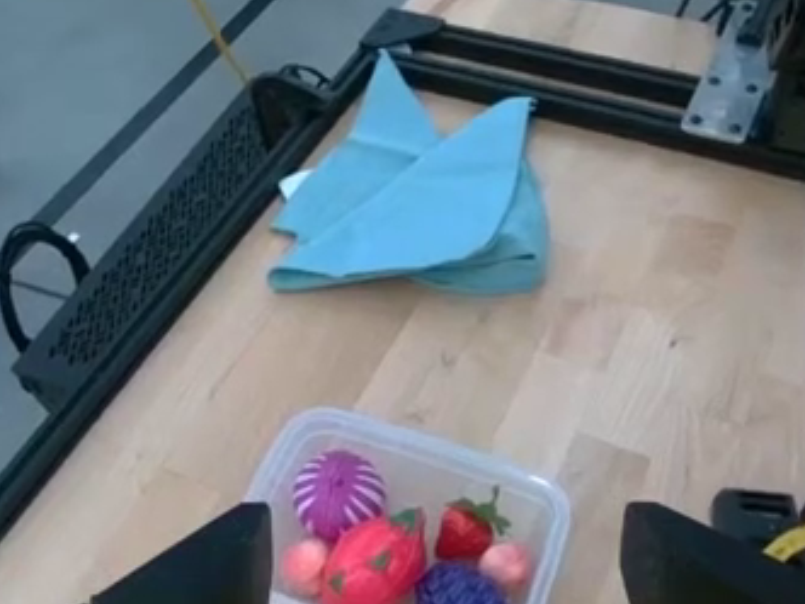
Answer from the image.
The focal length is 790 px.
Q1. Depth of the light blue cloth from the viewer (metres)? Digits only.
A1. 0.602

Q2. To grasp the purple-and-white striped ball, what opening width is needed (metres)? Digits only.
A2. 0.050

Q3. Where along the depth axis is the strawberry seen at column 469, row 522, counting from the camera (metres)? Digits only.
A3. 0.449

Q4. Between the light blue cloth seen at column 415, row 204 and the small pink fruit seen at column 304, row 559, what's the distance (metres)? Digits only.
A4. 0.296

